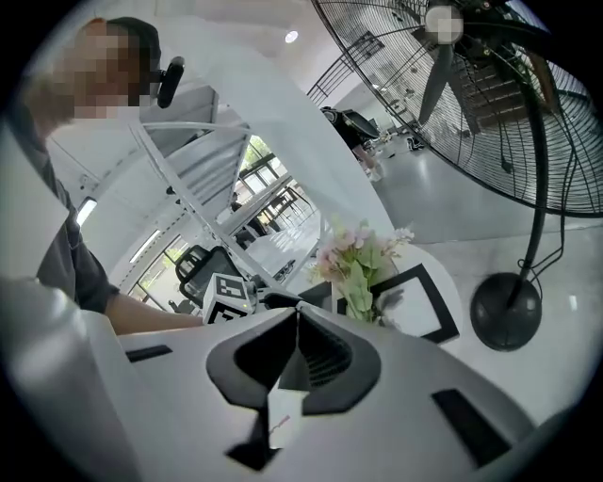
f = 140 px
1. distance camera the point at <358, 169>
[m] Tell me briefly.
Looks like 0.66 m.
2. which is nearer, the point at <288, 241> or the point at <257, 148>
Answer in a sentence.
The closer one is the point at <288, 241>.
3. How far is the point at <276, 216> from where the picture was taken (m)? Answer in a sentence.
It's 4.17 m away.
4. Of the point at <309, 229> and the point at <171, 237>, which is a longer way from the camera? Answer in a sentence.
That's the point at <171, 237>.
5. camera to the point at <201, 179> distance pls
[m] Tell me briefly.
Maybe 0.87 m.
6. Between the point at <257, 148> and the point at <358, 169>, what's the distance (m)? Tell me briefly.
5.21 m or so.
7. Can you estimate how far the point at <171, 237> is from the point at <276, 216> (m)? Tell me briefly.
Around 3.58 m.
